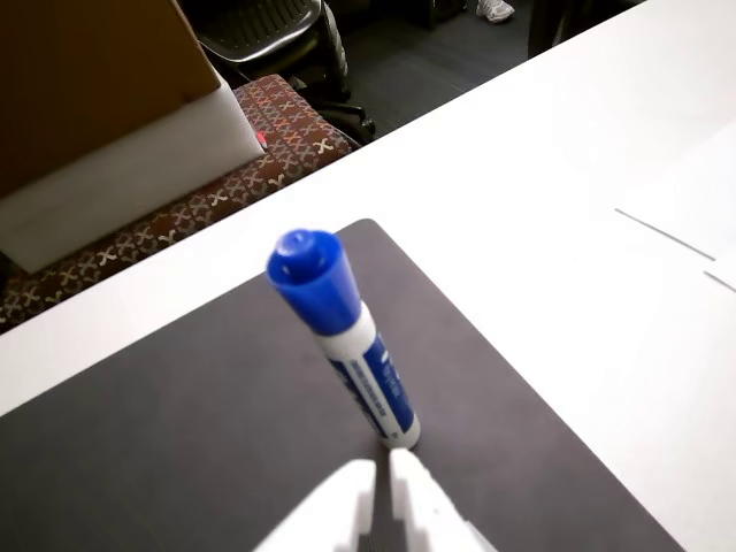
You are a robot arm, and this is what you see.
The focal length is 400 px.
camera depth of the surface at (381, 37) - 90.0 inches
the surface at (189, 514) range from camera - 6.8 inches
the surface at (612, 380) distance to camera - 6.6 inches
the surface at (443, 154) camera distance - 11.5 inches
